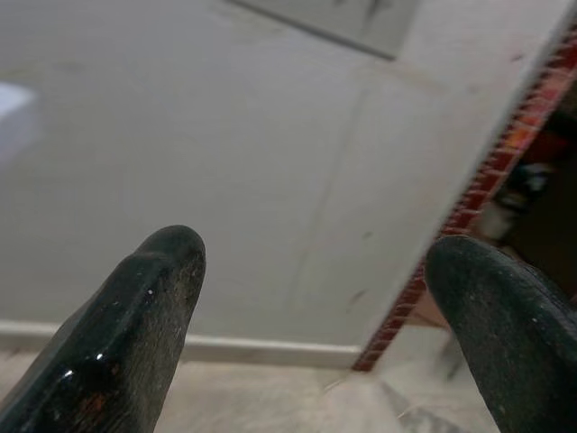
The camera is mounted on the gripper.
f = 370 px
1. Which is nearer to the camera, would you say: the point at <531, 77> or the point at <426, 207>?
point at <531, 77>
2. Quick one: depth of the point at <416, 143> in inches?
29.0
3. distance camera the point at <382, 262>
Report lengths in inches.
34.8
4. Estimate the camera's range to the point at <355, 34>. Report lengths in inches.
22.9
